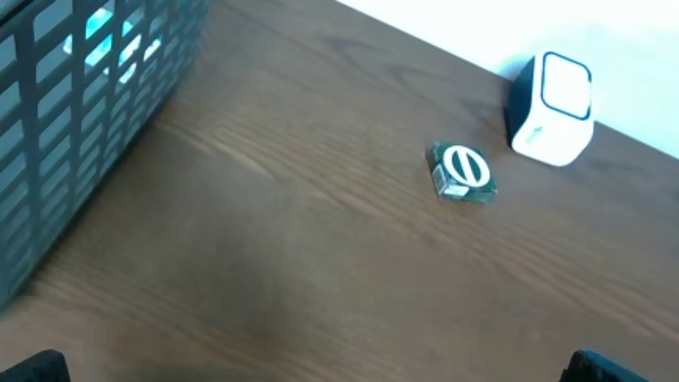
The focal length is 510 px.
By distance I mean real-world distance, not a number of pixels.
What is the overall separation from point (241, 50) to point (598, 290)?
47.6 cm

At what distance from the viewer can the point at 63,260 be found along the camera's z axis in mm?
372

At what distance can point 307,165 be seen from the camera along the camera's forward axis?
1.690 feet

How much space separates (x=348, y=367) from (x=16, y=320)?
246 millimetres

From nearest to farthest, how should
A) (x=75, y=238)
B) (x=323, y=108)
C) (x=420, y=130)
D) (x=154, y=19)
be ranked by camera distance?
(x=154, y=19) < (x=75, y=238) < (x=323, y=108) < (x=420, y=130)

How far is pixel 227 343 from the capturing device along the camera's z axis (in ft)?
1.251

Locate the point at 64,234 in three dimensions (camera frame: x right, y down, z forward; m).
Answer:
(-0.215, 0.034, 0.384)

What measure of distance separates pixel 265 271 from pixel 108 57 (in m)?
0.218

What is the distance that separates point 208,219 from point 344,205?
135 mm

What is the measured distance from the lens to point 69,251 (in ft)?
1.237

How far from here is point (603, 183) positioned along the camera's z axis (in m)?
0.680

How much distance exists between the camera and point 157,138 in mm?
468

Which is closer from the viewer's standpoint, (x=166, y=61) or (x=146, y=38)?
(x=146, y=38)

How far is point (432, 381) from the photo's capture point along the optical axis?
42.6 centimetres

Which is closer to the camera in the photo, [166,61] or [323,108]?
[166,61]

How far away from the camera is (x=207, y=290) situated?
0.400 meters

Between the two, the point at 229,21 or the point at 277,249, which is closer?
the point at 277,249

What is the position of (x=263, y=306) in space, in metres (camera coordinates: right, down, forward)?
(-0.062, 0.094, 0.409)

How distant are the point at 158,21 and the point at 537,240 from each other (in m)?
0.447

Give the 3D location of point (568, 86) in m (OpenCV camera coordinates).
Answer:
(0.281, -0.128, 0.640)

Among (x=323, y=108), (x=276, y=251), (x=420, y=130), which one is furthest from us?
(x=420, y=130)

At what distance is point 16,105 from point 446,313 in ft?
1.256

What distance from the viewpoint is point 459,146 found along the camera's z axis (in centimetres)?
57.6
